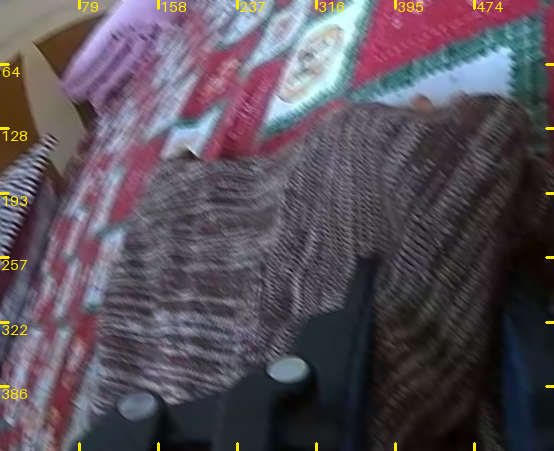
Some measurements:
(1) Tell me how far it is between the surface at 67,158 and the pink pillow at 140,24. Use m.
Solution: 0.546 m
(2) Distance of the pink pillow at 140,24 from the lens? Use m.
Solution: 1.013 m
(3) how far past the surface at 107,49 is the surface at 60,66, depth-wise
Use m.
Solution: 0.288 m
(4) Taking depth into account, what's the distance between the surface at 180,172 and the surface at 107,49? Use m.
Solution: 1.036 m
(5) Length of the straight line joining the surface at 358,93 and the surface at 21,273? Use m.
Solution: 0.945 m
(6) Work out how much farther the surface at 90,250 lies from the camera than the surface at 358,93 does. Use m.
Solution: 0.357 m
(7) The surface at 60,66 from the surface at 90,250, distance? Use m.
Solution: 1.077 m
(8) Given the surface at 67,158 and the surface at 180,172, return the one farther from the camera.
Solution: the surface at 67,158
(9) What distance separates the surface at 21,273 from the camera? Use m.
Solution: 0.940 m
